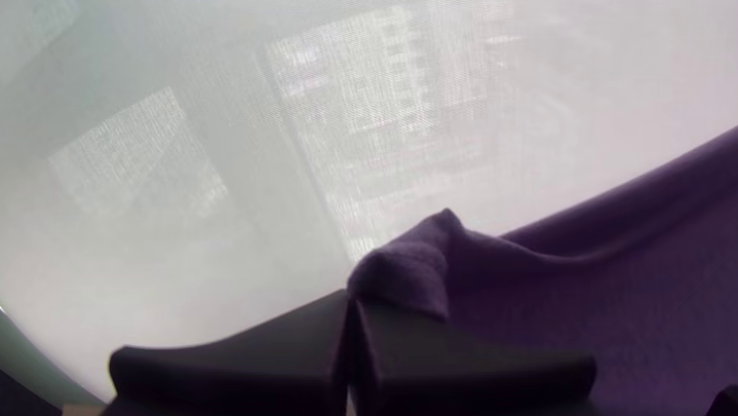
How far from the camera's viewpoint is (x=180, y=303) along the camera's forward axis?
40.9 centimetres

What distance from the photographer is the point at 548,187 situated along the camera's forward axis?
0.389 metres

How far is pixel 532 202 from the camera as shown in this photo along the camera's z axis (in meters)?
0.398

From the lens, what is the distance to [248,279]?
0.403 m

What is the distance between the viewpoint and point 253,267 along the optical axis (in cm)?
39.5

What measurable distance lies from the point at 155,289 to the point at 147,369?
0.436 m

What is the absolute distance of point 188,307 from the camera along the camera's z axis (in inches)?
16.29

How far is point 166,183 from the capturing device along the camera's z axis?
1.057 feet

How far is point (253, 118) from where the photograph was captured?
0.308 m

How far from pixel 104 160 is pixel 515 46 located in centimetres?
44.3

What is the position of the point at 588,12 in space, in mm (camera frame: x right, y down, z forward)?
(248, -215, 293)

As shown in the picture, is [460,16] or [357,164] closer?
[460,16]

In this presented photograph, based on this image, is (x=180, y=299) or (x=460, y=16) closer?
(x=460, y=16)

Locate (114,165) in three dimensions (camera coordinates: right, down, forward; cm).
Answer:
(-26.6, -4.4, 30.1)

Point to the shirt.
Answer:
(683, 260)

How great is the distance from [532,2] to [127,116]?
417 mm

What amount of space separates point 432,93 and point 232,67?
0.189m

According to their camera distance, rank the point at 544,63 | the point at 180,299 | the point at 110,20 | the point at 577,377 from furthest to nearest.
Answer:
the point at 180,299 → the point at 544,63 → the point at 110,20 → the point at 577,377
